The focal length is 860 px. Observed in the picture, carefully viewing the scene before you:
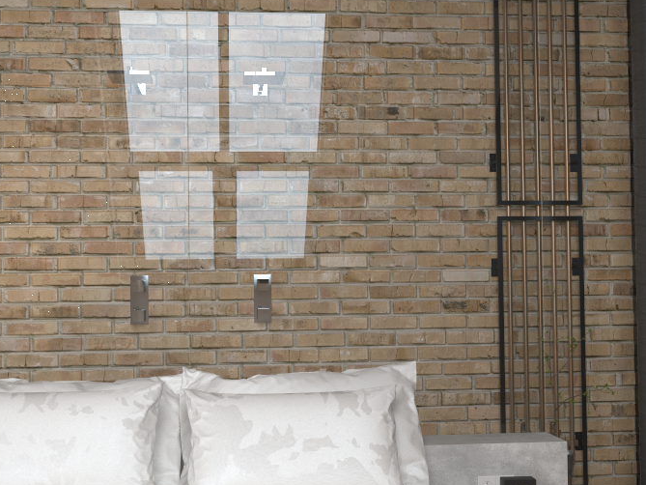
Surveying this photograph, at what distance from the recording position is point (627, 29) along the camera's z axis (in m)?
4.68

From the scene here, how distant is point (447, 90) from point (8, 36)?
172cm

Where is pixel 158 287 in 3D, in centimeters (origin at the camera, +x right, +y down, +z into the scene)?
(-63, 17, 328)

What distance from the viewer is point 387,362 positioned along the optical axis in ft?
11.1

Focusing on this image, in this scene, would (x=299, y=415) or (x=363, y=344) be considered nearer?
(x=299, y=415)

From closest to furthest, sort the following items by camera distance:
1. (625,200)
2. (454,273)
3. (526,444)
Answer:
(526,444)
(454,273)
(625,200)

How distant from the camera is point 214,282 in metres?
3.31

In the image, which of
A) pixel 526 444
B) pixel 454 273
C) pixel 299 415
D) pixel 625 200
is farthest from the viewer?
pixel 625 200

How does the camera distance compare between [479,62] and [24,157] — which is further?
[479,62]

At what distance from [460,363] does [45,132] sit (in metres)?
1.85

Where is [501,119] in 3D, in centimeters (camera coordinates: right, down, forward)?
(72, -49, 348)

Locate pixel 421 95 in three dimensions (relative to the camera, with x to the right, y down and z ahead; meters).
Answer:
(0.39, -0.59, 3.44)

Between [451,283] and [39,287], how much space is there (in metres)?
1.60

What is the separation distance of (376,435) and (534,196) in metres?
1.27

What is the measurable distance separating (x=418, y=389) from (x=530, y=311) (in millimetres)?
550

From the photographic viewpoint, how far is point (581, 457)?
4445 mm

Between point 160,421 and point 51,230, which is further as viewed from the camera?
point 51,230

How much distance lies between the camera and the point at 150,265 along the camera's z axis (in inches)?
129

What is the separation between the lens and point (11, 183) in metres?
3.24

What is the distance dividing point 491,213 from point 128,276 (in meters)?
1.45

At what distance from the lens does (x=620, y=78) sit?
466cm

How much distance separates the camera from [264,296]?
333cm

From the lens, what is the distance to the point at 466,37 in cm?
348
